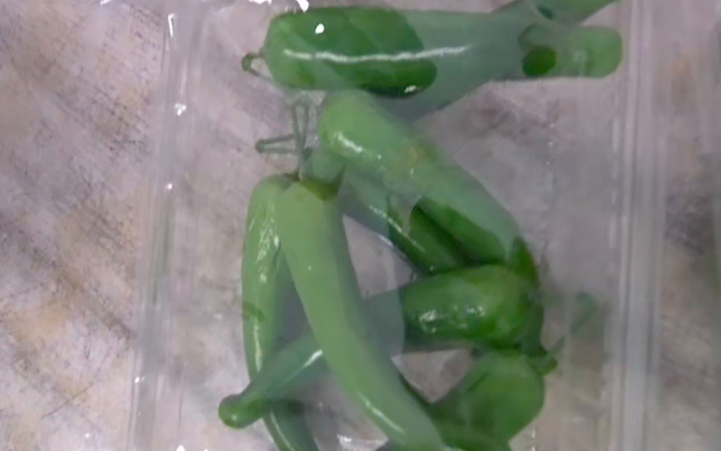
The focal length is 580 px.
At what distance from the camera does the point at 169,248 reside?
0.731 ft

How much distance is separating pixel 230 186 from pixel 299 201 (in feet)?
0.220

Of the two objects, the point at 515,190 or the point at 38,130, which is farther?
the point at 38,130

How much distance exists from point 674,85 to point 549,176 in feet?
0.158

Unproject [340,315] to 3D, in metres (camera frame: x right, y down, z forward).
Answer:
(-0.006, 0.023, 0.152)

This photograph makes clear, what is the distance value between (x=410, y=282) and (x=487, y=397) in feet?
0.114

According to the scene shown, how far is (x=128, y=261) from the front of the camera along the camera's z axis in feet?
0.738

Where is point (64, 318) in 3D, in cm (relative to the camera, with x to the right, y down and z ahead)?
(-12.1, 3.6, 22.6)

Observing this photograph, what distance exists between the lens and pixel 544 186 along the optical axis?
7.98 inches

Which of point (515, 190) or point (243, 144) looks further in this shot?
point (243, 144)

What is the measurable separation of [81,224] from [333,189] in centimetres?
12.5

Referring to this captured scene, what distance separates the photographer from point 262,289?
175 mm

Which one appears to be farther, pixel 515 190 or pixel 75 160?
pixel 75 160

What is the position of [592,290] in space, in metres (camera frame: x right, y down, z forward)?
(0.077, 0.021, 0.195)

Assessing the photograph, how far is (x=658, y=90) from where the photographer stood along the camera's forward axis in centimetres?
20.1

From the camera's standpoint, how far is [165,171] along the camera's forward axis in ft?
0.748

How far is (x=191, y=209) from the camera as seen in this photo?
22.4cm

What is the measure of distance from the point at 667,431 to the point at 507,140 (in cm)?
10.4

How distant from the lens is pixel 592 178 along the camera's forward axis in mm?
200

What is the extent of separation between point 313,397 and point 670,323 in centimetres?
11.8

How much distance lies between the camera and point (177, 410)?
212mm
